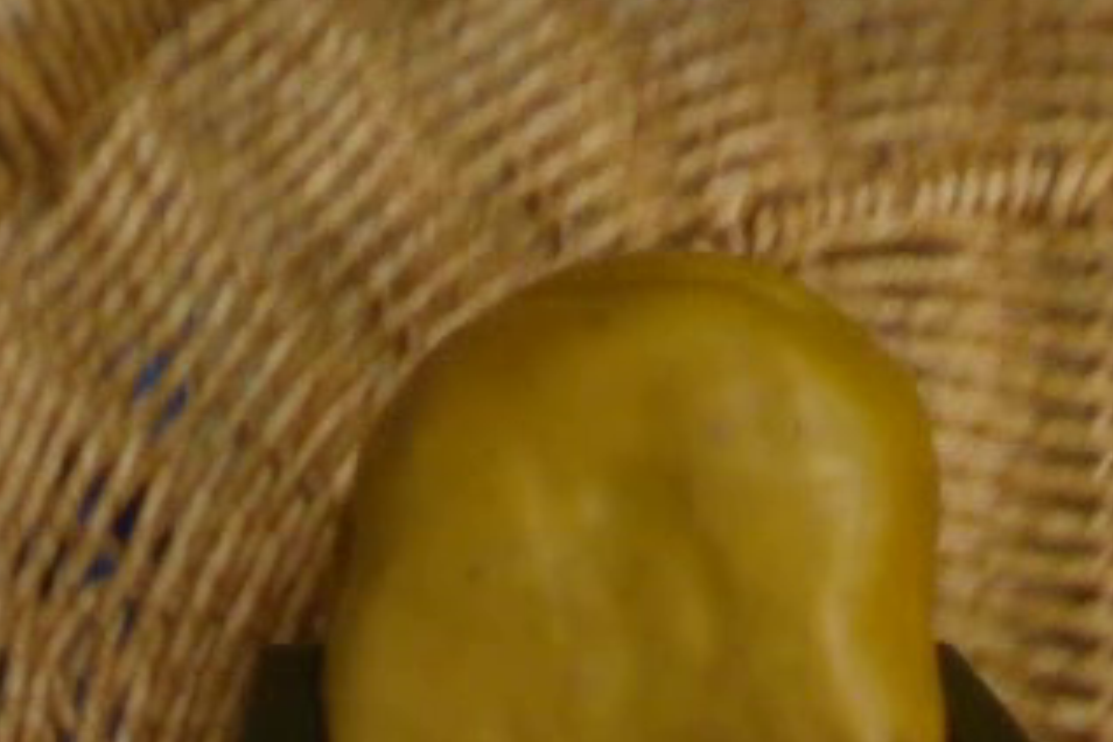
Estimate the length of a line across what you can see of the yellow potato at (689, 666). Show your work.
Physical span ≈ 4.4 cm
Opposite edges: (325, 686), (940, 653)
Span in the image = √((940 − 325)² + (686 − 653)²) = 616 px
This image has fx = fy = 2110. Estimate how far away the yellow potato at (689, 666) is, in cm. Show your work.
Distance from the camera = focal length × physical span / span in the image = 2110 × 4.4 / 616 = 15.1 cm
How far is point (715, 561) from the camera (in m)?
0.150
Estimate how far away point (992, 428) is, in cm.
23.0
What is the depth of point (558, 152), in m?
0.235
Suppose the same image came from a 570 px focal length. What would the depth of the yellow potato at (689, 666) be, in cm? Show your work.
Distance from the camera = focal length × physical span / span in the image = 570 × 4.4 / 616 = 4.1 cm
